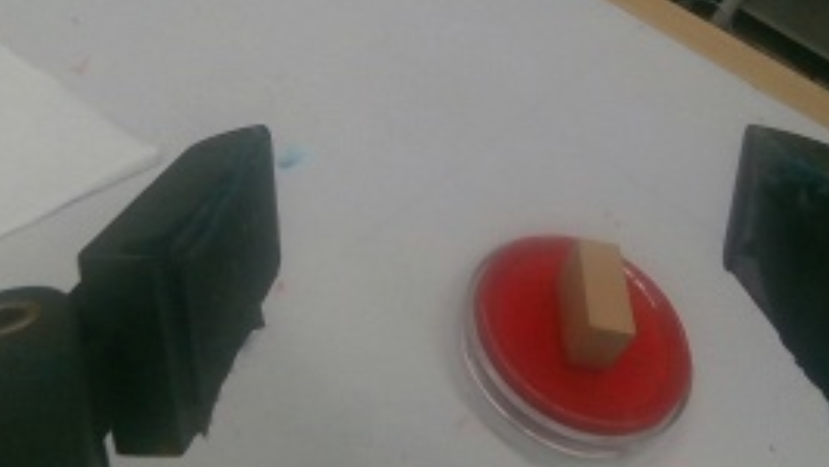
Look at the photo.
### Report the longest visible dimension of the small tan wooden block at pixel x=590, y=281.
It's about 4.0 centimetres long.

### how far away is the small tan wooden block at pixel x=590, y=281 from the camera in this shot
I'd estimate 21.0 centimetres.

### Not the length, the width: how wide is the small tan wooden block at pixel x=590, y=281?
Something like 2.0 centimetres.

